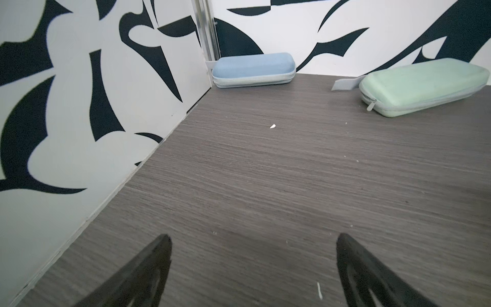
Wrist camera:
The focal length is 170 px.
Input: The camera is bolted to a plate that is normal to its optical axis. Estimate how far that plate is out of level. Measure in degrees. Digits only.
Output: 46
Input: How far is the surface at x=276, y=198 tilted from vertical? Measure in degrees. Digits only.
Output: 90
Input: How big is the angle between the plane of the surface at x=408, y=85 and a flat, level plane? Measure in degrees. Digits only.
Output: 10
